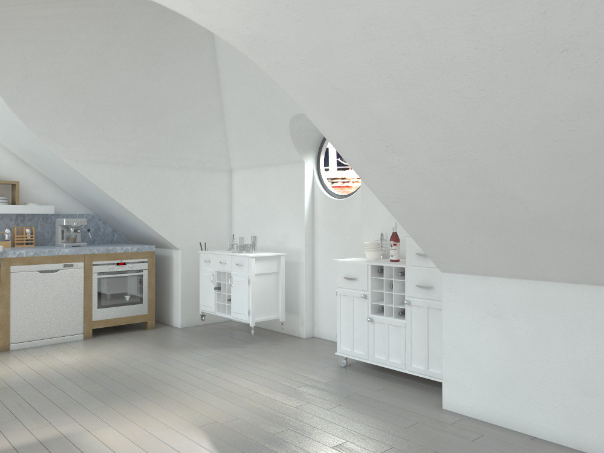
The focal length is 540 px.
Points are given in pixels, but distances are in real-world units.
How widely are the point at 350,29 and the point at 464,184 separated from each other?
3.26ft

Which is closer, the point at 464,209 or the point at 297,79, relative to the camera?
the point at 297,79

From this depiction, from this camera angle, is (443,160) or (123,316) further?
(123,316)

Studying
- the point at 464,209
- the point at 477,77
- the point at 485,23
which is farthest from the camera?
the point at 464,209

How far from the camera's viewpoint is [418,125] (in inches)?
95.9

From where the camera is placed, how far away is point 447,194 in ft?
9.16

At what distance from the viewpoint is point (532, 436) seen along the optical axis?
314 centimetres

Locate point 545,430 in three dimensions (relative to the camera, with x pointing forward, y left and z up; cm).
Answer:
(310, -139, -117)

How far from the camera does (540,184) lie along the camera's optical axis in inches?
94.3

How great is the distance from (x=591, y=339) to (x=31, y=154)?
5497 mm

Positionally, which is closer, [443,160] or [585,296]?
[443,160]

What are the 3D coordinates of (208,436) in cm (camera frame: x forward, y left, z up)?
(317, 55, -122)

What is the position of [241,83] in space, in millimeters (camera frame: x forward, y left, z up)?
(5194, 590, 1393)

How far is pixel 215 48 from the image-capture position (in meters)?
4.97

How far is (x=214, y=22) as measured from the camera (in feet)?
8.14

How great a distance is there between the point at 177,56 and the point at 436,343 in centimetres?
334

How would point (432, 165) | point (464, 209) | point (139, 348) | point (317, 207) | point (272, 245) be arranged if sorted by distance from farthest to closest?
1. point (272, 245)
2. point (317, 207)
3. point (139, 348)
4. point (464, 209)
5. point (432, 165)

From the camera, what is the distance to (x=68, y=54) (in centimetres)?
439

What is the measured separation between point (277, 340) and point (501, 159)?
12.3ft

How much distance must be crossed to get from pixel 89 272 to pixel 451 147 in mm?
4481

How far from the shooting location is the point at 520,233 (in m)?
2.79

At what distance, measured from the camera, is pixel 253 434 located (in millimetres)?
3194

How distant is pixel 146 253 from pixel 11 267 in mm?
1393
